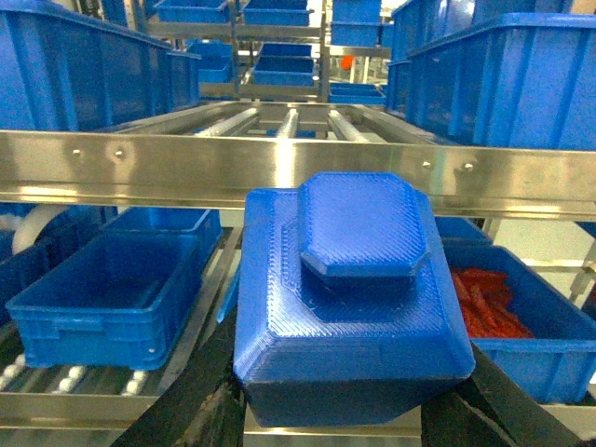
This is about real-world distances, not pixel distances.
Question: How much distance lies between the spot at <334, 393> and the spot at <363, 227>, point to point? Reply in plain English.
Answer: Just about 3.3 centimeters.

Question: How far is the spot at <148, 104> beyond the spot at <363, 227> as seen from the camera? Reply in plain English.
Answer: 73.1 centimeters, approximately.

Question: what depth is the spot at <334, 393> at
Reply in plain English.
Answer: About 7.2 centimeters from the camera.

Question: Taking depth into account, what's the distance between the spot at <148, 104> and the spot at <467, 381>? Reply in plain English.
Answer: Straight line: 86.7 centimeters.

Question: Let me know the depth of the spot at <467, 381>. Reply in plain English.
Answer: It's 6.9 centimeters away.

Question: In this image, is the spot at <49, 372> over 200 centimeters away from the camera? Yes or no?
Answer: No

